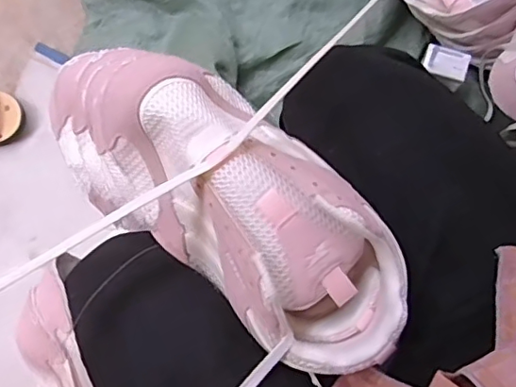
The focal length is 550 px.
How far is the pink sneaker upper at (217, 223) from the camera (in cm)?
36.2
